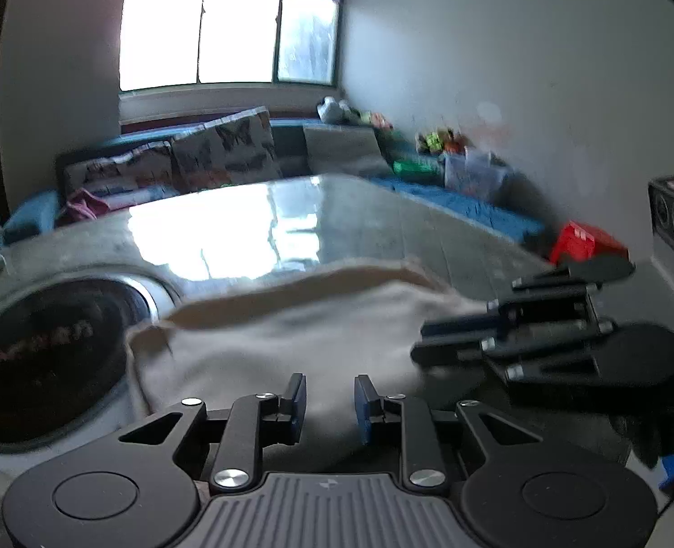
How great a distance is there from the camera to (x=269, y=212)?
0.498 m

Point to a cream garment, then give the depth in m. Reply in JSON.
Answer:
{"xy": [282, 340], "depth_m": 0.214}

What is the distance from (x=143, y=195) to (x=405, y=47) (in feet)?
7.525

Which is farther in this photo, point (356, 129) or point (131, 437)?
point (356, 129)

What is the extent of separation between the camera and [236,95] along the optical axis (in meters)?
2.412

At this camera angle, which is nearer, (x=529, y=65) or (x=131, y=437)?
(x=131, y=437)

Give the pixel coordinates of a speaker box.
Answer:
[671, 213]

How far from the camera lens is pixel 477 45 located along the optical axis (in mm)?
1810

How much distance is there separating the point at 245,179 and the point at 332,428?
1871 mm

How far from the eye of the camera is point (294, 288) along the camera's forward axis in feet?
0.852

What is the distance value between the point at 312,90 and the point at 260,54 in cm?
61.0

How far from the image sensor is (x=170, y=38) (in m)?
1.934

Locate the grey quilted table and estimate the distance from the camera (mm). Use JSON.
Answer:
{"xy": [373, 217], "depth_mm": 511}

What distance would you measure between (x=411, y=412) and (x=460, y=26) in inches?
106.83

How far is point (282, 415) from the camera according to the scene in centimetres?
10.0

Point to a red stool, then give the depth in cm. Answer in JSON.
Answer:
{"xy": [585, 244], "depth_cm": 118.2}

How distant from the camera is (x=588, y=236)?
115.7cm

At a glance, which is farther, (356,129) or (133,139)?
(356,129)

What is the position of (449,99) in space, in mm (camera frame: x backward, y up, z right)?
(-2155, 1307, 831)

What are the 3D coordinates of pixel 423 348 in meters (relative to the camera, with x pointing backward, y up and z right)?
(-0.190, -0.044, 0.051)

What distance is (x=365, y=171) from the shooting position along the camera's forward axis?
2.198 meters

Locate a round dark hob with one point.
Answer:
[43,344]
